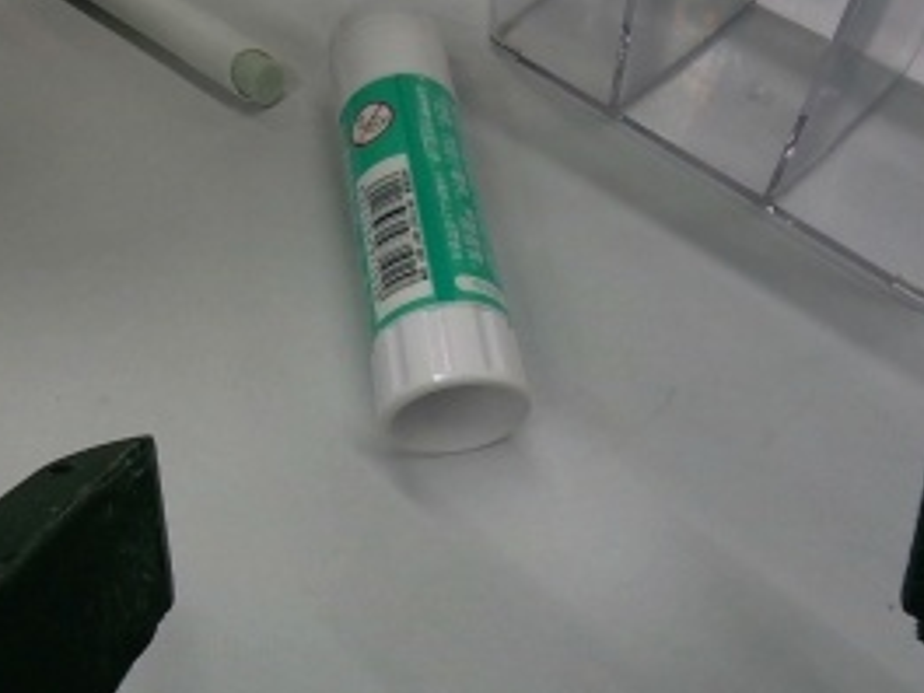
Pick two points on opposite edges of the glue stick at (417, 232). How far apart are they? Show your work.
True size: about 2.2 cm
Opposite edges: (359, 240), (481, 224)
Size in pixels = sqrt((481 - 359)^2 + (240 - 224)^2) = 123 px
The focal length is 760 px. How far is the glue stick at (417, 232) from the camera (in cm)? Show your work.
Depth = focal length * true size / size in pixels = 760 * 2.2 / 123 = 13.6 cm
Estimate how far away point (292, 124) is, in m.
0.181
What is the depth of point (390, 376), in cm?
12.1
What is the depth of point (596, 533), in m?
0.129
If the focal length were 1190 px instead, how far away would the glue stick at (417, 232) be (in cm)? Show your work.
Depth = focal length * true size / size in pixels = 1190 * 2.2 / 123 = 21.3 cm
